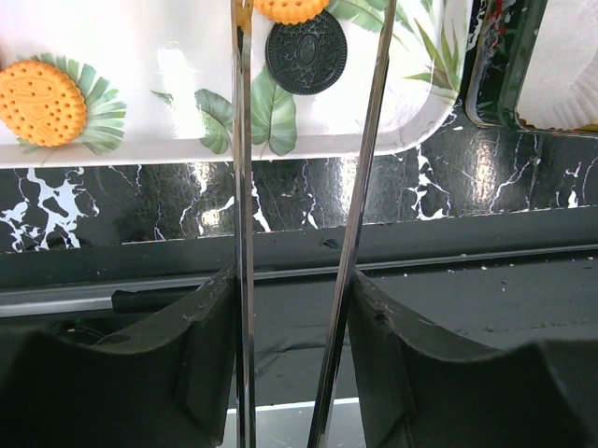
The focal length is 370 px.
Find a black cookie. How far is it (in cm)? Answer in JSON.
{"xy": [306, 53], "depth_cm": 20.3}
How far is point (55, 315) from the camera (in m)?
0.274
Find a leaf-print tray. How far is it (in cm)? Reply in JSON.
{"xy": [148, 63], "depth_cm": 21.1}
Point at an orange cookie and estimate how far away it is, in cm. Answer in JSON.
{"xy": [42, 103], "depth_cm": 20.6}
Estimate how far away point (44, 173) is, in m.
0.239
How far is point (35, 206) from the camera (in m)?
0.247
